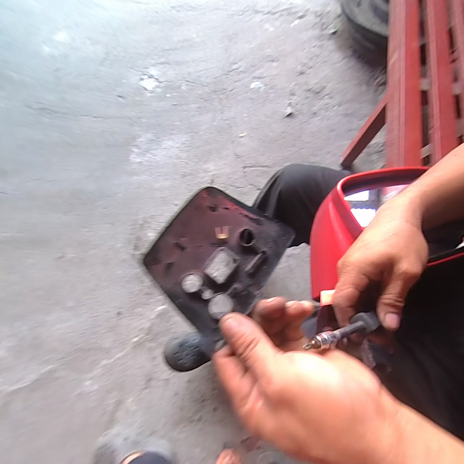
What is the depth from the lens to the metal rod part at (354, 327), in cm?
19.6
